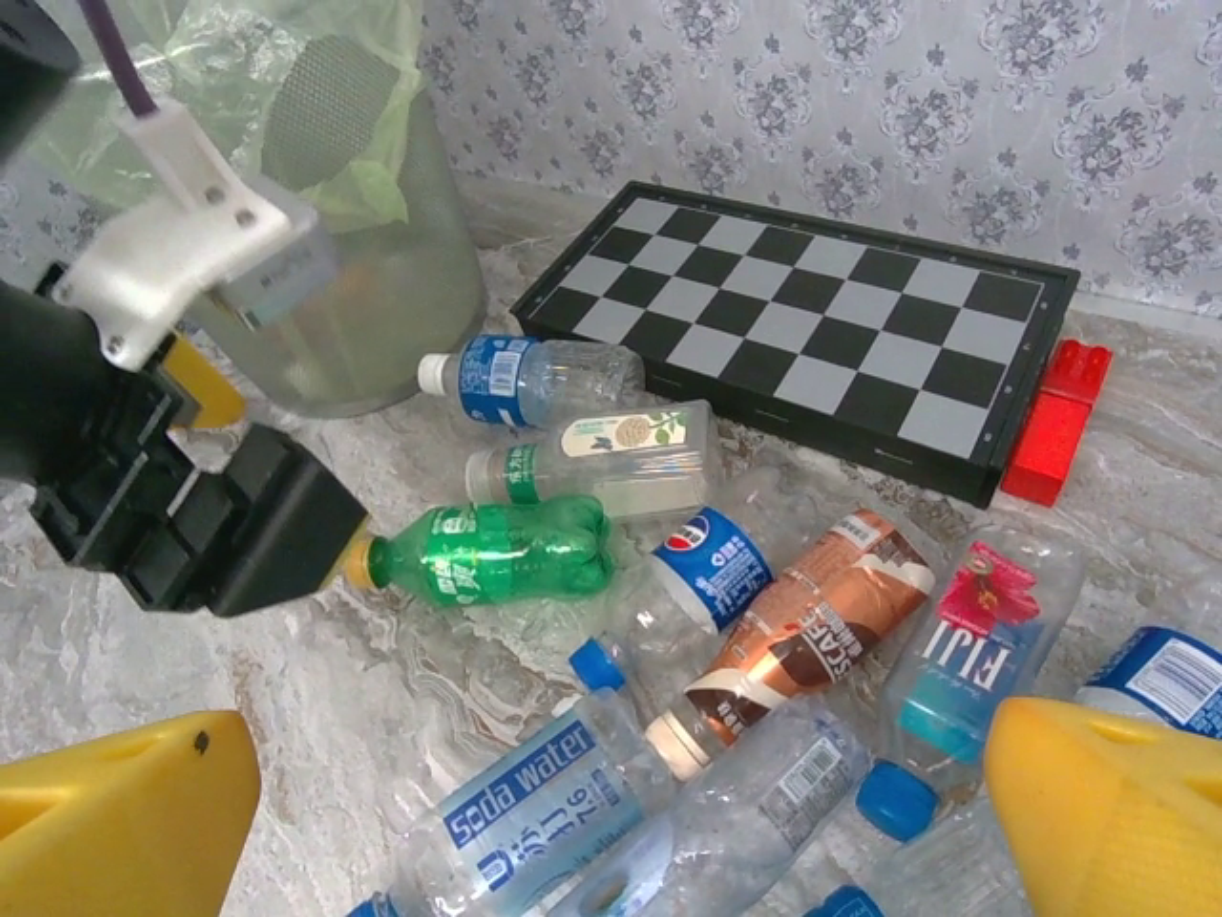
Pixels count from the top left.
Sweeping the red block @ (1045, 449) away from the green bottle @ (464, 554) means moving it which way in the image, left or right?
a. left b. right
b
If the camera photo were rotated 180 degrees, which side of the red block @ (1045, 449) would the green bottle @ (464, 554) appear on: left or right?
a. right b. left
a
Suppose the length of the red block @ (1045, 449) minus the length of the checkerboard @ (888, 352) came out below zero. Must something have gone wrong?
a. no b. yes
a
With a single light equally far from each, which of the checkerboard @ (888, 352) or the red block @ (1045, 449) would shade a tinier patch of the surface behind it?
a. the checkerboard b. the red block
b
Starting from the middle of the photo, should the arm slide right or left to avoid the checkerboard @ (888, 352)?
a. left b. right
a
